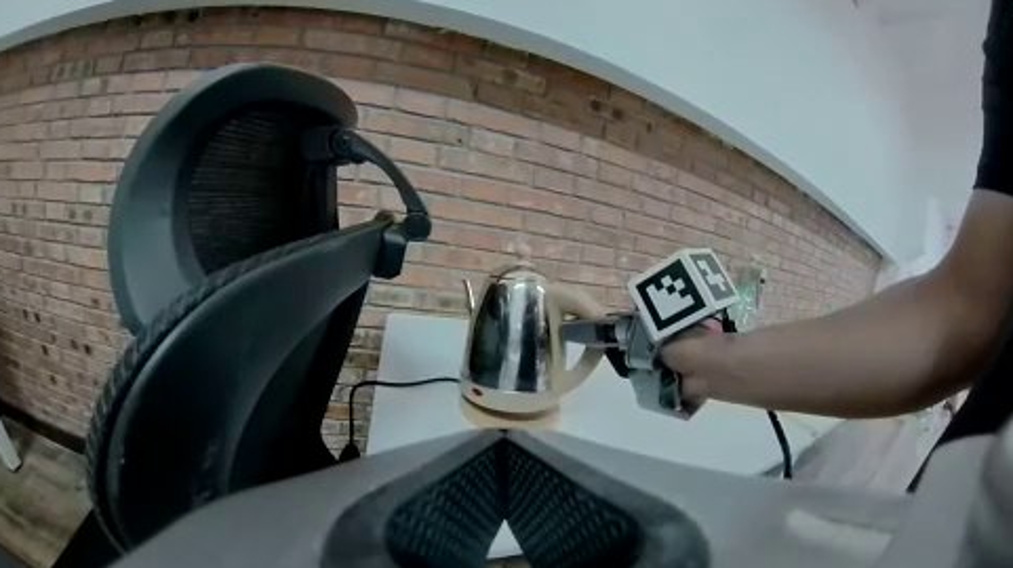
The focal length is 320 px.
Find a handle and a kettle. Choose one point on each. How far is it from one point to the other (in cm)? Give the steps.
Handle: at (571, 301), depth ≈ 40.4 cm
Kettle: at (517, 371), depth ≈ 39.6 cm
Gap in the image plane ≈ 11.4 cm
Depth gap = 40.4 - 39.6 = 0.8 cm
Straight-line distance = sqrt(gap in the image plane^2 + depth gap^2) = sqrt(11.4^2 + 0.8^2) = 11.4 cm
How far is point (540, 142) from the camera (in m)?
0.80
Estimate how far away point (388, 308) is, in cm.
76.7
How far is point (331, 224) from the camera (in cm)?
27.6
